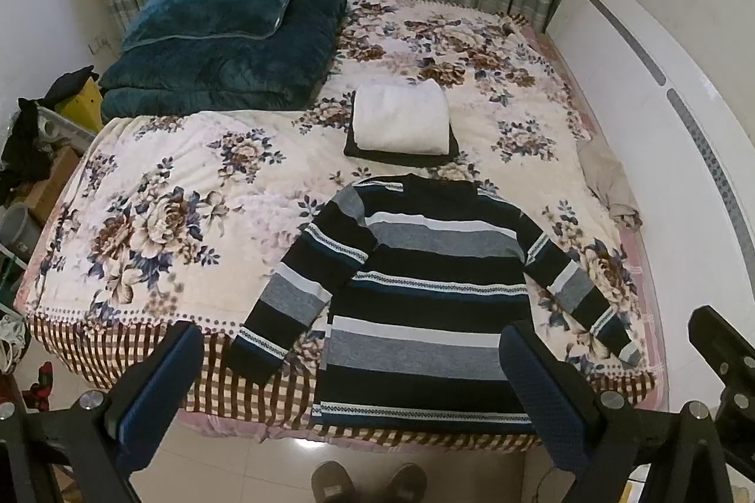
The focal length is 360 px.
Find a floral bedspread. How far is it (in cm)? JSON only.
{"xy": [184, 201], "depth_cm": 86.2}
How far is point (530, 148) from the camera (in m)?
0.960
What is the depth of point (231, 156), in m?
0.946
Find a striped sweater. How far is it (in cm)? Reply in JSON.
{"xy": [423, 288], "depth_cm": 73.2}
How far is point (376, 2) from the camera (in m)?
1.411
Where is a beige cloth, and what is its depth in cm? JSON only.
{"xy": [610, 184], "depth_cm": 86.9}
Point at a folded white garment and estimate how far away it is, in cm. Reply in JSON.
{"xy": [402, 116], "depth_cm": 87.3}
